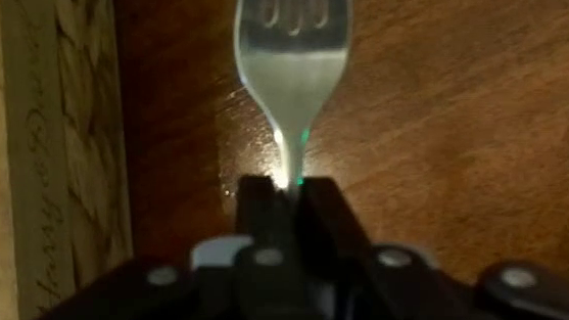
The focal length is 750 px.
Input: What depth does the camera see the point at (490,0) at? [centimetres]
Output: Approximately 32 centimetres.
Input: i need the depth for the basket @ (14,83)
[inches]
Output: About 10 inches.
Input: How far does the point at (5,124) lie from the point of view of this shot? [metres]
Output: Its depth is about 0.25 metres.
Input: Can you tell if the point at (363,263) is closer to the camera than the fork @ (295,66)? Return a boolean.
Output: true
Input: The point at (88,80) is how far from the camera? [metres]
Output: 0.32 metres.
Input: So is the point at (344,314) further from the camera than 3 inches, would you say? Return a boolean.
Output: true
